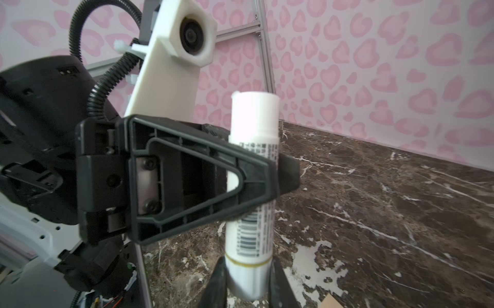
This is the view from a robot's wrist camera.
> Which way in the image should the white glue stick at pixel (x=249, y=234) be dragged so it ends up nearer the marble at pixel (x=385, y=223), left or right? Answer in JSON.
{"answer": "right"}
> If the marble at pixel (x=385, y=223) and the white glue stick at pixel (x=249, y=234) were swept rightward together in the camera's view, which of the marble at pixel (x=385, y=223) or the white glue stick at pixel (x=249, y=234) would be at the back, liable to be bumped from behind? Answer in JSON.
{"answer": "the white glue stick"}
